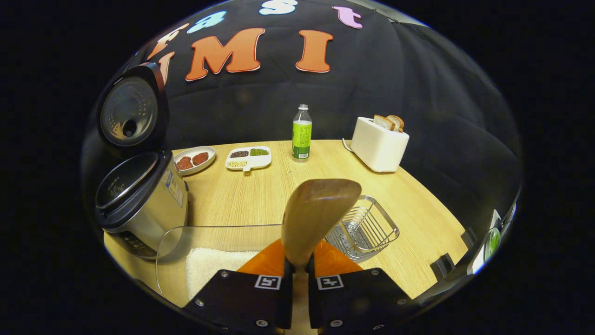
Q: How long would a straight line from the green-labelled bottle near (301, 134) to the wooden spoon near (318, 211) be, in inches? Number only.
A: 16.2
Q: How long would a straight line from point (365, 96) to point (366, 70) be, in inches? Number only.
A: 7.1
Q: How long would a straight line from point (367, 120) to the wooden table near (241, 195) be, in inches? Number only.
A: 19.9
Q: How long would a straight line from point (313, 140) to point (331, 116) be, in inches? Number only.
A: 7.4
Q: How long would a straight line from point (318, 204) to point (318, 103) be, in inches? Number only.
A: 28.5
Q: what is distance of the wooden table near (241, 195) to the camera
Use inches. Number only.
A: 13.6
